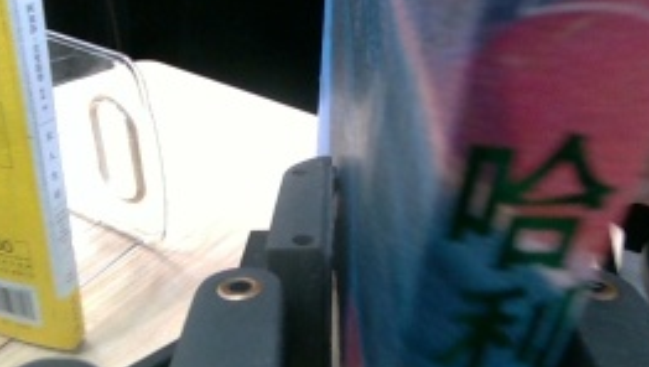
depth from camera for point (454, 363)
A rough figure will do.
6 centimeters
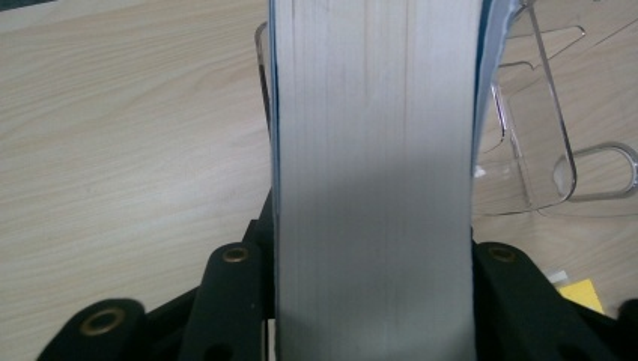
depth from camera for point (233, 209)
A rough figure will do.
30 centimeters
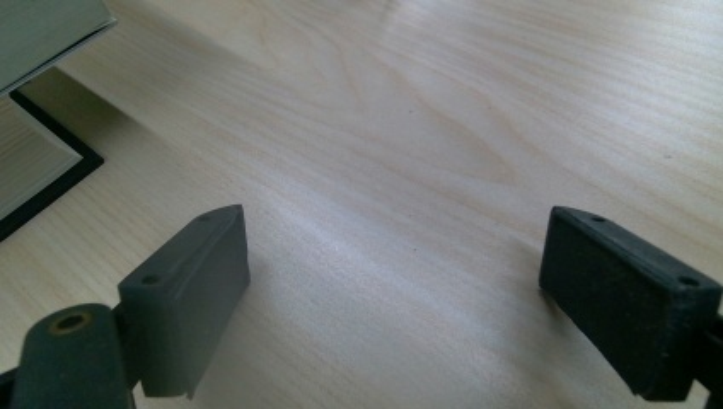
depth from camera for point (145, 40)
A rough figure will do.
15 centimeters
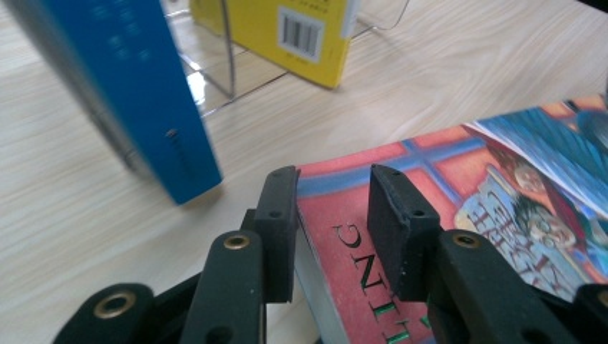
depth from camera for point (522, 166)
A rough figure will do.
13 centimeters
